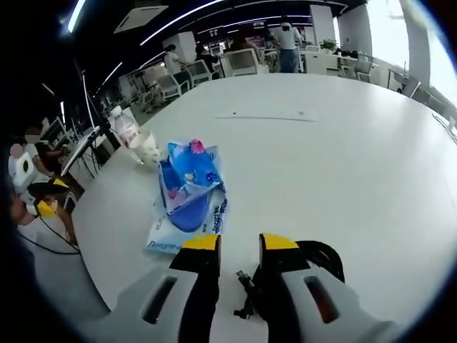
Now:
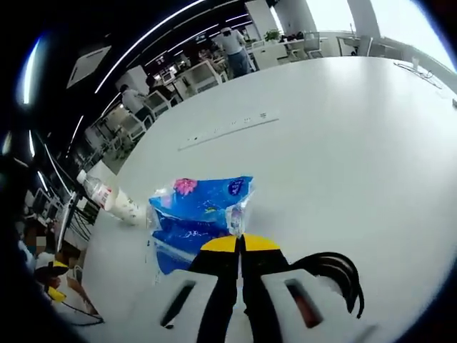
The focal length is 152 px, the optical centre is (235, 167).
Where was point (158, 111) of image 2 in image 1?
[198, 79]
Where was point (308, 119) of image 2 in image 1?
[338, 130]
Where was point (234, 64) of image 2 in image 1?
[284, 59]
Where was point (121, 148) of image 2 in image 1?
[151, 103]
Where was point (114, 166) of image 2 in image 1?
[140, 117]
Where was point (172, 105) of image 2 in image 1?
[213, 78]
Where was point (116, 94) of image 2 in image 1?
[160, 52]
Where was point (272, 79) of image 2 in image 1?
[317, 86]
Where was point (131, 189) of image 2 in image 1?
[157, 139]
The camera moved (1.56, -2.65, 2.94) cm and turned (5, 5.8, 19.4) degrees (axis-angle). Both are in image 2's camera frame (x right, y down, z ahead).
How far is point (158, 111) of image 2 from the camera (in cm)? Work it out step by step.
Same point in image 1: (198, 79)
Lens distortion: too large to triangulate
Depth by eye ≈ 259.2 cm
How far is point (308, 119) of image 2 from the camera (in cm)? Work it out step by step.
Same point in image 1: (338, 130)
Lens distortion: too large to triangulate
Depth by eye ≈ 28.8 cm
